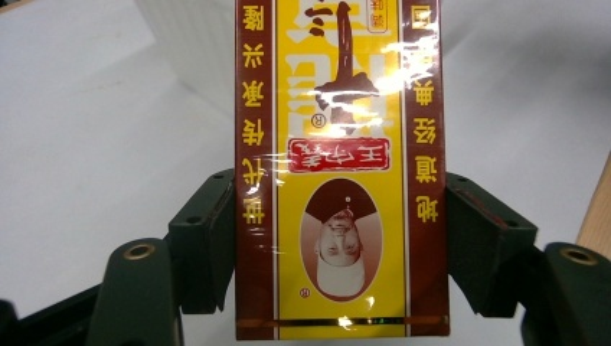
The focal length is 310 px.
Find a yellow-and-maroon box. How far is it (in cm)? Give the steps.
Location: (340, 166)
Opposite edges: (235, 170), (443, 165)
Apparent size = sqrt((443 - 235)^2 + (170 - 165)^2) = 208 px
Actual size: about 5.2 cm
Depth = focal length * actual size / apparent size = 310 * 5.2 / 208 = 7.8 cm
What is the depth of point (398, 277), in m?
0.078
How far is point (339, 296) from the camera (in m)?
0.078
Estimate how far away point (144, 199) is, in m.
0.188
